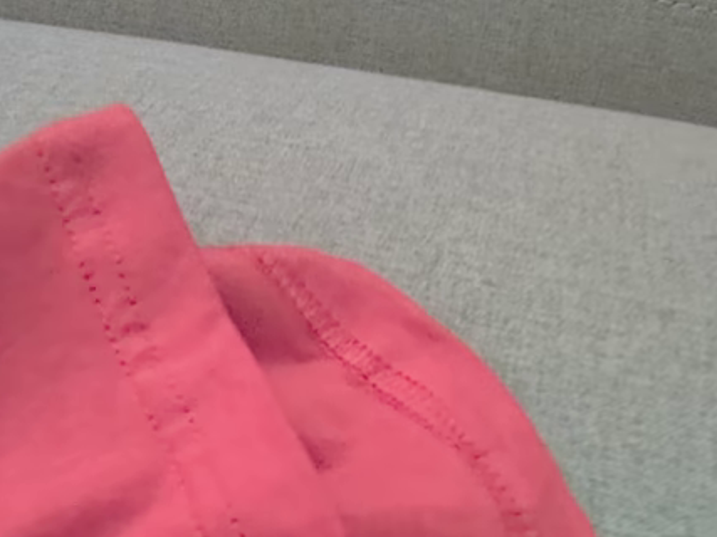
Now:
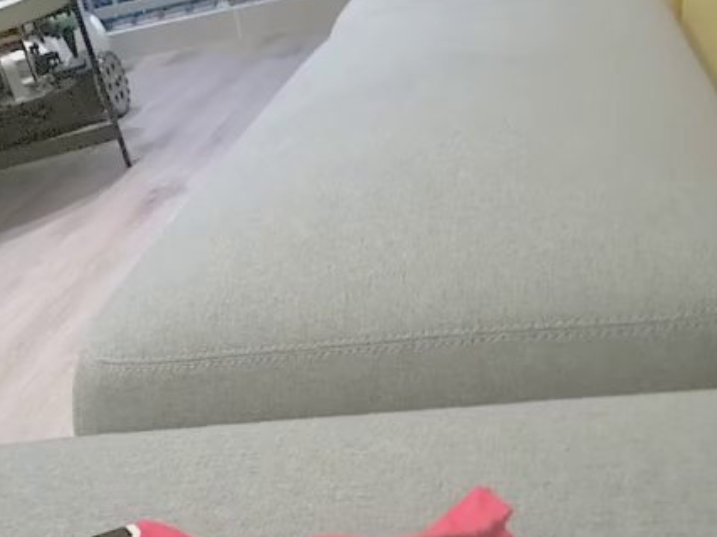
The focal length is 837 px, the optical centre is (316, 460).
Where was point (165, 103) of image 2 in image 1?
out of view
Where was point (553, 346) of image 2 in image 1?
[657, 21]
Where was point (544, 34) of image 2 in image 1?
out of view
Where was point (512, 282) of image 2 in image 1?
out of view
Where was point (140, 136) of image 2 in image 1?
out of view
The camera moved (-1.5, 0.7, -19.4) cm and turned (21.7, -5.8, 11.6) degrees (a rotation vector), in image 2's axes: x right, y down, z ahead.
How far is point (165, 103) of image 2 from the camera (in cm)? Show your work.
Same point in image 1: out of view, so can't triangulate
Estimated depth: about 261.2 cm
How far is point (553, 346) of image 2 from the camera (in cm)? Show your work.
Same point in image 1: (657, 21)
Lens distortion: small
Corrected for the turn = (657, 21) rotated by (-21.7, 5.8, -11.6) degrees = (652, 301)
Shift in x = 652 - 553 = 99 px
Pixels from centre = 652 - 316 = 336 px
Depth = (focal length * move right - pixels from centre * move ahead) / shift = (837 * (-1.5) - 336 * (-19.4)) / 99 = (-1255.5 - (-6518.4)) / 99 = 5262.9 / 99 = 53.2 cm
